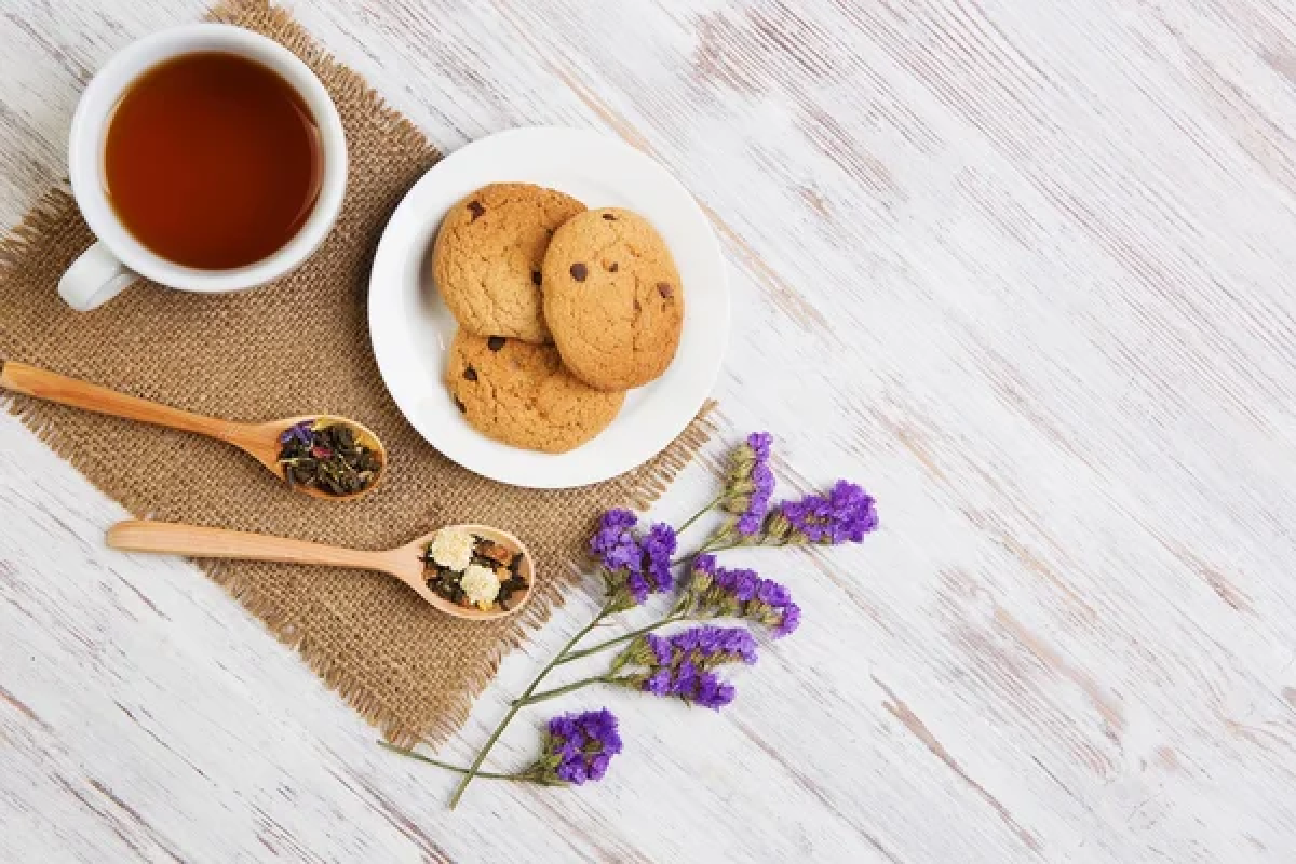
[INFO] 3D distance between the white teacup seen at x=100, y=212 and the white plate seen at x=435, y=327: 15.1 cm.
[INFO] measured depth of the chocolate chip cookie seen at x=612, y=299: 80.4 cm.
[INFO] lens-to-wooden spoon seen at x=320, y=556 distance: 84.0 cm.
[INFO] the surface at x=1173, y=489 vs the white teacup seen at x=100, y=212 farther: The surface at x=1173, y=489.
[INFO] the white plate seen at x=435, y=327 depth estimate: 83.5 cm.
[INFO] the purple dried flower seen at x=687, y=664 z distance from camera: 86.2 cm.
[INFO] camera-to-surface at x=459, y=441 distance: 83.2 cm.
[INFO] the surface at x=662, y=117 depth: 86.3 cm.
